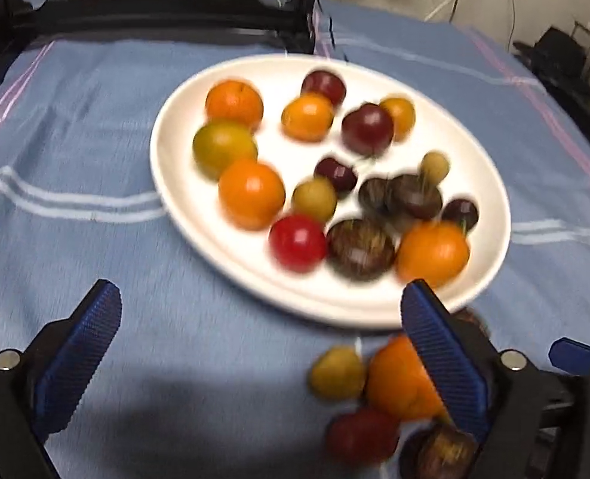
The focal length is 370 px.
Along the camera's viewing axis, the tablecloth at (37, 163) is 207 millimeters out.
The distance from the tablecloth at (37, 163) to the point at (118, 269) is 109 millimeters.
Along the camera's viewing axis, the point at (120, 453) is 131 millimeters out.
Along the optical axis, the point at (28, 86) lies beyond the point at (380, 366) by 98 millimeters.
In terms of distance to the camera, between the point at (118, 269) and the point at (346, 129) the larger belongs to the point at (346, 129).
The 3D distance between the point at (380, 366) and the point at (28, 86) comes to 359 millimeters.
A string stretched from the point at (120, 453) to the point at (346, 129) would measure 251 millimeters.
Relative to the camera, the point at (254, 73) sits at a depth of 287 millimeters.
